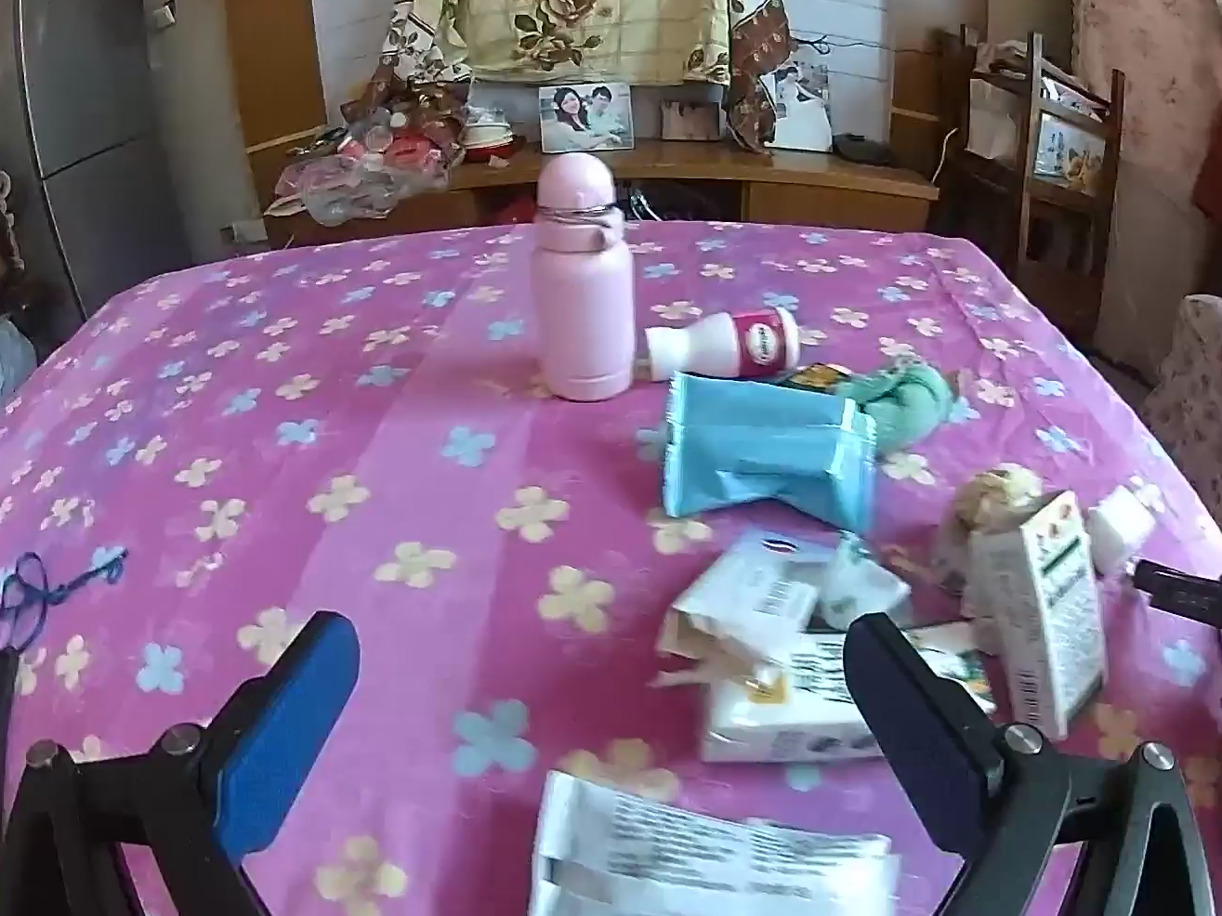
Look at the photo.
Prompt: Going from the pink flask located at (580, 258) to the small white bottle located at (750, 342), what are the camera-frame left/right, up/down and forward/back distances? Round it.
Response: right by 12 centimetres, down by 4 centimetres, forward by 5 centimetres

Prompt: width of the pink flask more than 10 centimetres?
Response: no

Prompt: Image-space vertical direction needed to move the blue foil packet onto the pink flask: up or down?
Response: up

